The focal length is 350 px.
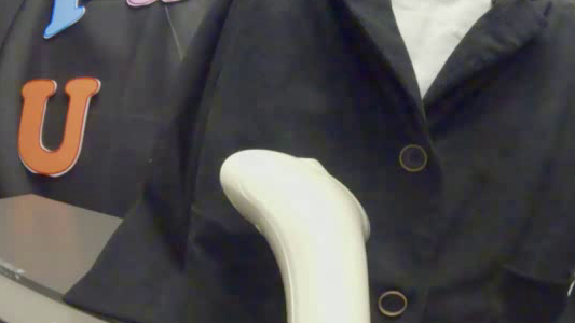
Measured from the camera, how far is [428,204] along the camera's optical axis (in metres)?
0.239

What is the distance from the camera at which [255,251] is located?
236 millimetres

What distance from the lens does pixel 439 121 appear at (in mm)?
255

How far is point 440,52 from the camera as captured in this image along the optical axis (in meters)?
0.280

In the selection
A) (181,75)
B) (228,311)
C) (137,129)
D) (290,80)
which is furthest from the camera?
(137,129)

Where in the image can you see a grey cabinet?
(40, 318)

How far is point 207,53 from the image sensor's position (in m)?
0.315

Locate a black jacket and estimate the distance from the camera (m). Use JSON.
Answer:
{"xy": [381, 144], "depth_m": 0.248}

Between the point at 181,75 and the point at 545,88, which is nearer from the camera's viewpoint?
the point at 545,88

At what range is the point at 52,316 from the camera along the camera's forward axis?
0.266 m

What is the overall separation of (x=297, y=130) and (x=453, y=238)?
0.495 feet

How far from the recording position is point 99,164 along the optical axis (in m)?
0.784

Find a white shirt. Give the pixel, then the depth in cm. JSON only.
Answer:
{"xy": [440, 25], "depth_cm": 28.8}

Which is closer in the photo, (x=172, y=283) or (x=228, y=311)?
(x=228, y=311)

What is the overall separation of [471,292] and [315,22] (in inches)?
11.21

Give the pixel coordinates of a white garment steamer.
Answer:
(312,296)

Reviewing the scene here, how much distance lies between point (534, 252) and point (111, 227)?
0.562 m

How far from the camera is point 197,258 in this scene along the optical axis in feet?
0.785

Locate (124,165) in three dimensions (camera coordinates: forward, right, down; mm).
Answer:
(779, -396, -3)

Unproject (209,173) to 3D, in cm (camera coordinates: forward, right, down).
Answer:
(25.4, -5.8, 0.9)

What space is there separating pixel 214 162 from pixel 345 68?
0.421ft
